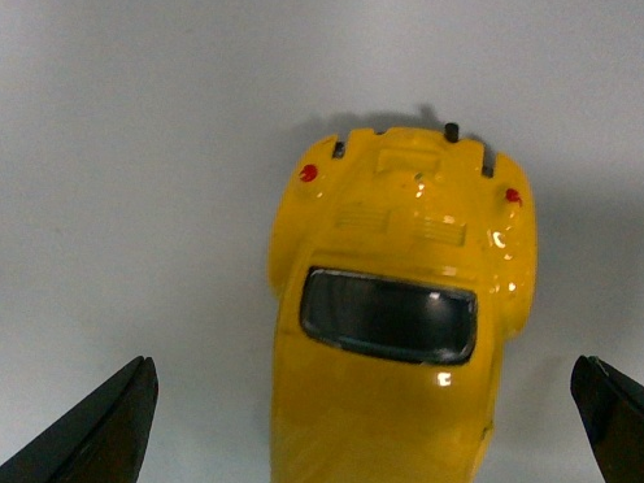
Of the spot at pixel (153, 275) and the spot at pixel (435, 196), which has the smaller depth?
The spot at pixel (435, 196).
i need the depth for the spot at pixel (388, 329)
7.6 cm.
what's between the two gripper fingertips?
a toy car
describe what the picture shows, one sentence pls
A glossy yellow toy car with a dark window and small red lights sits on a plain grey surface, with dark gripper tips visible at the lower left and right edges.
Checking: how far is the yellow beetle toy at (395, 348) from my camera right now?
7.6 cm.
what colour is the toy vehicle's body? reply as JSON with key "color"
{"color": "yellow"}
